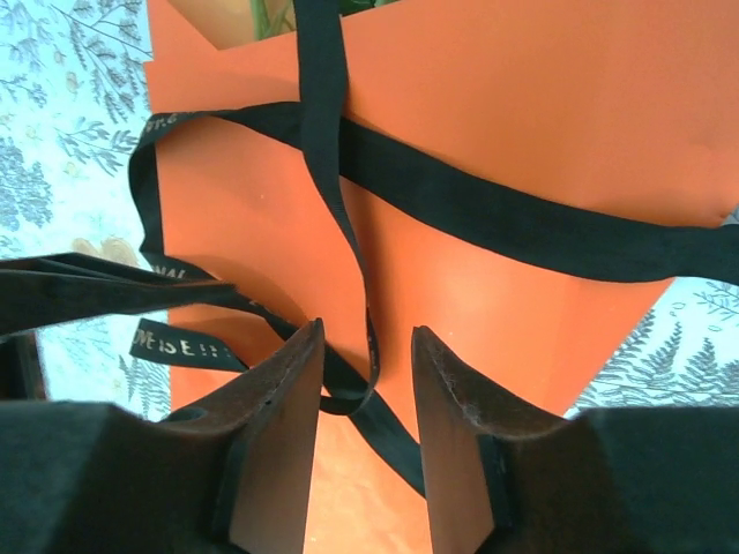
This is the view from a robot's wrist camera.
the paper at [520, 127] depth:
6.0 inches.
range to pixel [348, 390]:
9.5 inches.
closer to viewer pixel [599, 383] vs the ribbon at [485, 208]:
The ribbon at [485, 208].
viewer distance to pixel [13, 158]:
14.3 inches.
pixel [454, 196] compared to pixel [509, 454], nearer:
Pixel [509, 454].
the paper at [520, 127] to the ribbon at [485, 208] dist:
1.2 inches.
